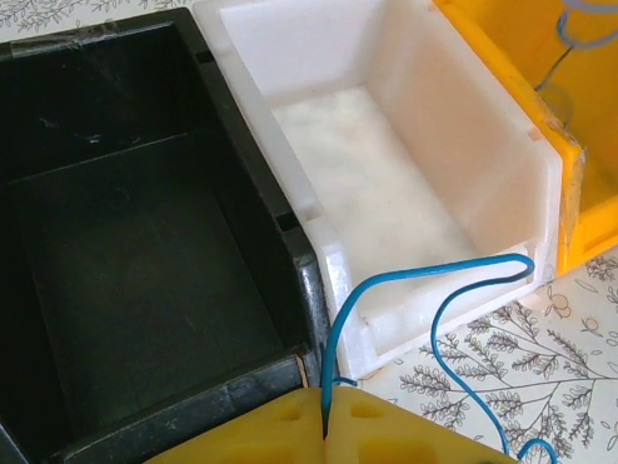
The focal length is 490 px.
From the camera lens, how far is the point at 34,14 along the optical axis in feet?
1.05

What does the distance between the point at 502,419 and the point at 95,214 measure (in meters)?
0.23

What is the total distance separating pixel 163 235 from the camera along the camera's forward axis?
255 mm

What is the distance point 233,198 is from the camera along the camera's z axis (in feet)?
0.76

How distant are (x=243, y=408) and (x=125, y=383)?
0.06m

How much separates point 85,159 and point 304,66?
133 mm

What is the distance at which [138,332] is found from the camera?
230 mm

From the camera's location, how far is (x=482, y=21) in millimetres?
313

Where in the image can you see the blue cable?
(412, 272)

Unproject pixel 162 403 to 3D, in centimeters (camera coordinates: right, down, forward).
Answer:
(-5.4, 6.3, 18.0)

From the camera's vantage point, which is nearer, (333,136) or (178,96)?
(178,96)

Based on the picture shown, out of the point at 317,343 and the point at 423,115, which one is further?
the point at 423,115

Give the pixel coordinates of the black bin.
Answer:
(99, 248)

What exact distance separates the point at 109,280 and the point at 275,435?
19.2cm

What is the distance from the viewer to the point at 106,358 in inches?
8.77

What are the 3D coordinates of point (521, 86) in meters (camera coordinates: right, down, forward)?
(0.100, -0.068, 0.227)

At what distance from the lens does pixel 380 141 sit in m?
0.30

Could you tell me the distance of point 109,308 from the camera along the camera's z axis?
234 millimetres

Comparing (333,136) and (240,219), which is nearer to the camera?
(240,219)

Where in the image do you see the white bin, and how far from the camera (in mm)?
[337, 148], 296 mm
